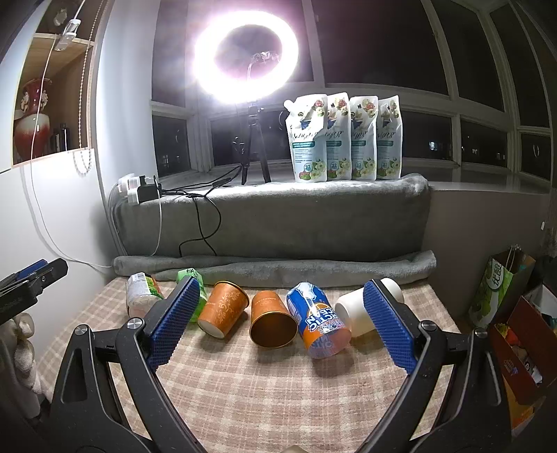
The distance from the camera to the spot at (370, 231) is 0.42 m.
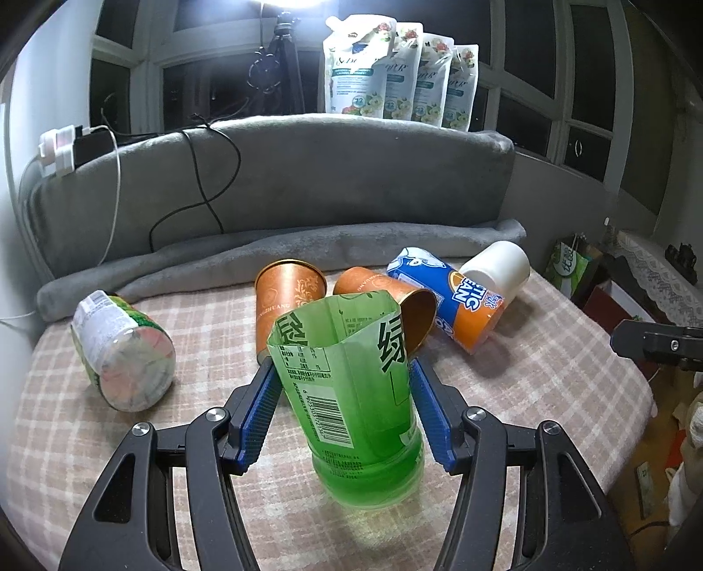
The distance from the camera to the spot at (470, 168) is 0.37 m.
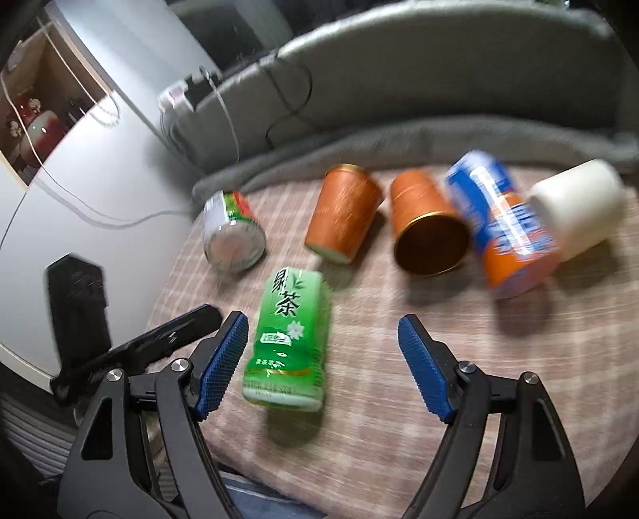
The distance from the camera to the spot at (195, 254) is 0.43 m.
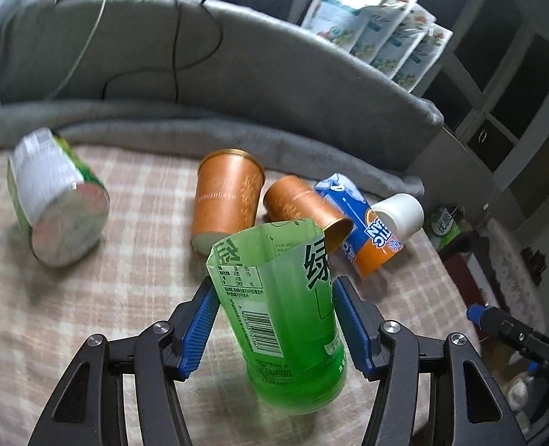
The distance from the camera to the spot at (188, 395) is 0.13 m.
